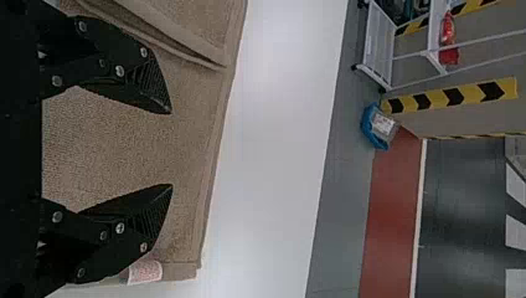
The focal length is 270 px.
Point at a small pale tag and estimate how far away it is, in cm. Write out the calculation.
Position in the image: (145, 270)
Edges: (129, 273), (161, 273)
Apparent size = 161 - 129 = 32 px
Actual size ≈ 2.6 cm
Depth = focal length · actual size / apparent size = 270 · 2.6 / 32 = 21.9 cm
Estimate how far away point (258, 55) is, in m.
0.34
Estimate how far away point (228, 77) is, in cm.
30.8
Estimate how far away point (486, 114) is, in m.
1.84
